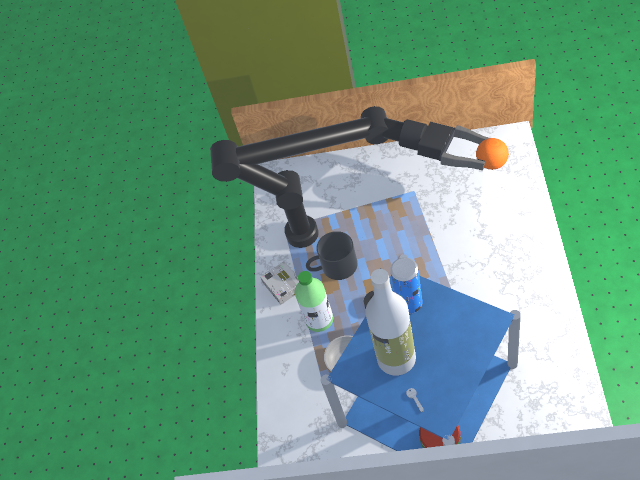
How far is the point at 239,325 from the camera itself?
287.7 cm

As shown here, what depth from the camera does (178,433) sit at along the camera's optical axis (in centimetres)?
268.4

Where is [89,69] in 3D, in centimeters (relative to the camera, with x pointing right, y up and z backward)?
(-105.7, 78.2, -378.9)

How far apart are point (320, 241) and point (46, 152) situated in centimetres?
197.2

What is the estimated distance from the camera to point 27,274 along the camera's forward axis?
10.386 feet

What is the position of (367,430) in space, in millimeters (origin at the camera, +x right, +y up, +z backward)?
(102, -408, -1770)

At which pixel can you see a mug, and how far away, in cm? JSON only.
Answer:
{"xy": [335, 256], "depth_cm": 204.1}

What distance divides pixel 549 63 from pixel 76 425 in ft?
7.42

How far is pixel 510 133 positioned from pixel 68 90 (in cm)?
229.3

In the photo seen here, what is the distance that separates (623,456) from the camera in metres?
1.22

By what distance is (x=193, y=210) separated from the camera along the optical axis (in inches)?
126.29

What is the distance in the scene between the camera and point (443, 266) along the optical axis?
197.7 cm

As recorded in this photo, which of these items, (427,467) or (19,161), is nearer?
(427,467)

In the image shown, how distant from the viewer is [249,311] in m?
2.90

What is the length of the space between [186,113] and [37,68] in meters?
0.86

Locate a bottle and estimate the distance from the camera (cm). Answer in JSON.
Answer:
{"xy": [313, 302], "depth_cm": 182.5}

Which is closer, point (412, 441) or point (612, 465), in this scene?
point (612, 465)

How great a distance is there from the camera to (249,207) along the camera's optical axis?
316.9 centimetres

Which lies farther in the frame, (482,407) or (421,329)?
(482,407)
